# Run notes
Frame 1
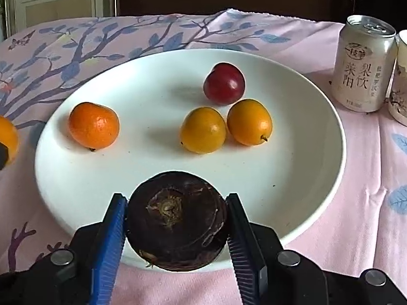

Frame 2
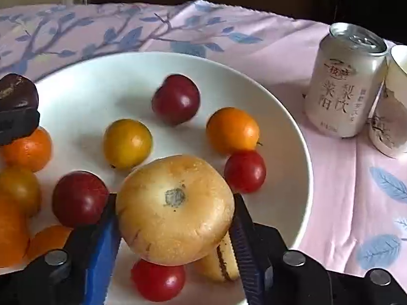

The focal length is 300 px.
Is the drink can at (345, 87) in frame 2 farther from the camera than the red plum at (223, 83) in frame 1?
Nope
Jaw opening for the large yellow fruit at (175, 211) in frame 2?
1.7 inches
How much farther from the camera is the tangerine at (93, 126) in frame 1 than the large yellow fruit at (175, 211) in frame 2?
5.6 inches
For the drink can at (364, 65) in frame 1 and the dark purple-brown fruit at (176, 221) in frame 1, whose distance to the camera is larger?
The drink can
